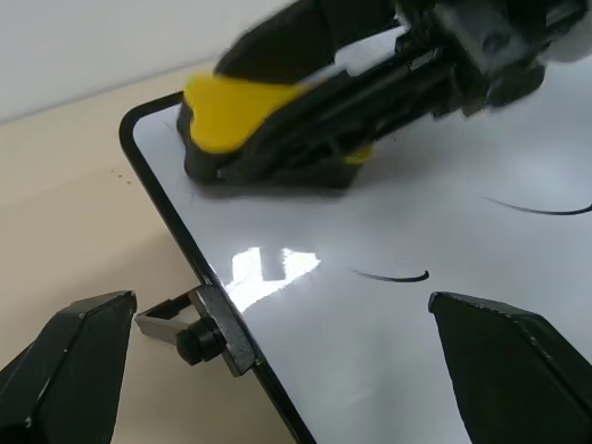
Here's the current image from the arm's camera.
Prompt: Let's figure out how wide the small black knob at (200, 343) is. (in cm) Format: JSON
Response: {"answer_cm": 1.5}

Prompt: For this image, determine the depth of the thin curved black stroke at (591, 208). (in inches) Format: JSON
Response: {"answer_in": 8.7}

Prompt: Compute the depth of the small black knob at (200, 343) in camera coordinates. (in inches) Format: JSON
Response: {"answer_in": 5.9}

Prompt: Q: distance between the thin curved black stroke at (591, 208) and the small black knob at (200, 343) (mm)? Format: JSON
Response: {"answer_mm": 207}

